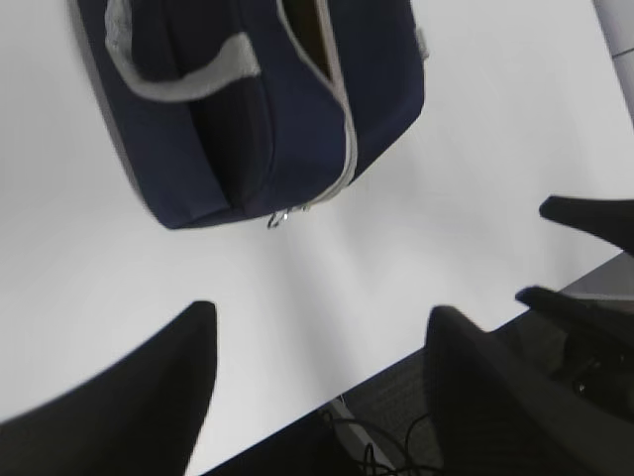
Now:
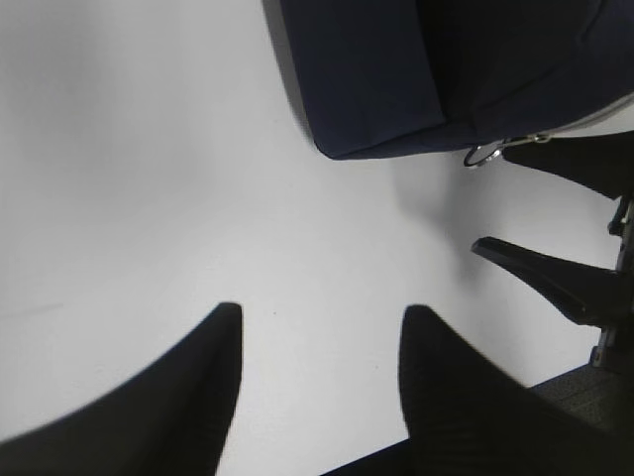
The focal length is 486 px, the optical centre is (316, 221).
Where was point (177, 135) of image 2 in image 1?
[40, 224]
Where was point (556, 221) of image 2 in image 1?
[360, 251]
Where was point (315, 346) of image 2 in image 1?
hidden
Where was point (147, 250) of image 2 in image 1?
[21, 321]
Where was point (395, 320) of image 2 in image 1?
[242, 345]
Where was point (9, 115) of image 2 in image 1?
out of view
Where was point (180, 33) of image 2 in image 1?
[35, 143]
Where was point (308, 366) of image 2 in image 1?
hidden
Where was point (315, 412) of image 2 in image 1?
hidden
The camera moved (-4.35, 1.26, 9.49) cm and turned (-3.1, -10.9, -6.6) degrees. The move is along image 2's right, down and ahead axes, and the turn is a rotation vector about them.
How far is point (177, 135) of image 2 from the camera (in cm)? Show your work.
In image 1: (40, 224)
Lens distortion: small
Corrected for the turn = (40, 224) rotated by (3.1, 10.9, 6.6) degrees = (154, 174)
Parallax in y = 174 − 135 = 39 px
Pixels from centre = 174 − 221 = -47 px
Depth = (focal length × move down − pixels from centre × move ahead) / parallax = (486 × 1.26 − (-47) × 9.49) / 39 = (612.36 − (-446.03)) / 39 = 1058.39 / 39 = 27.1 cm
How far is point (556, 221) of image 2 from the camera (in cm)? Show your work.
In image 1: (360, 251)
Lens distortion: small
Corrected for the turn = (360, 251) rotated by (3.1, 10.9, 6.6) degrees = (453, 236)
Parallax in x = 453 − 556 = -103 px
Pixels from centre = 453 − 316 = 137 px
Depth = (focal length × move right − pixels from centre × move ahead) / parallax = (486 × (-4.35) − 137 × 9.49) / (-103) = (-2114.1 − 1300.13) / (-103) = -3414.23 / (-103) = 33.1 cm
